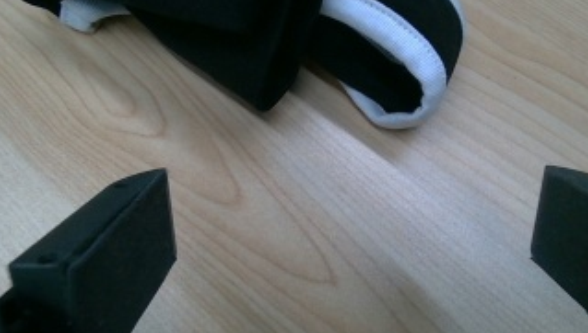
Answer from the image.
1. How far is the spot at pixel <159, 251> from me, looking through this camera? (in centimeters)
8.3 cm.
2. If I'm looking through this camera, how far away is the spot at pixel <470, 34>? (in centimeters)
16.7 cm.
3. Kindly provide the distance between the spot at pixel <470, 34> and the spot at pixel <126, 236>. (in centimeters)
15.8 cm.
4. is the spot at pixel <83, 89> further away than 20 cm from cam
No.
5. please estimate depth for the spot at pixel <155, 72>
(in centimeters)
15.3 cm.
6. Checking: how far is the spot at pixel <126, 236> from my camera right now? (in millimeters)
71 mm.
